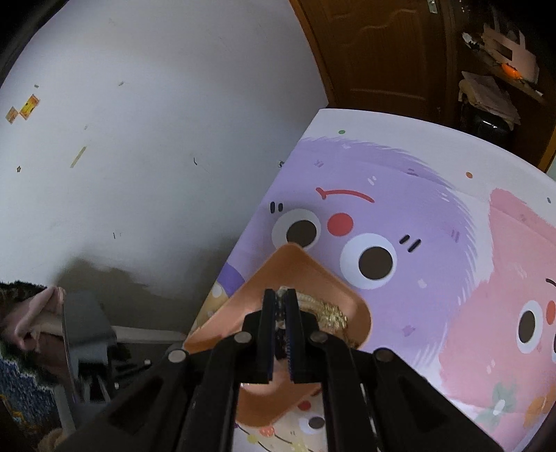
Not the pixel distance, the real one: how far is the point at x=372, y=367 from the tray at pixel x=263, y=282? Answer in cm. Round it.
approximately 18 cm
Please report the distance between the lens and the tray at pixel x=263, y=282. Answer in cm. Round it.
approximately 24 cm
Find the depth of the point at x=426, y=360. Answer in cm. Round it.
approximately 15 cm
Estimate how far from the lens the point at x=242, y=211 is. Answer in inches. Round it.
approximately 39 in
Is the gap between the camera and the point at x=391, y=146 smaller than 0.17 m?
no
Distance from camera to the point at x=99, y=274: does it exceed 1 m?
no
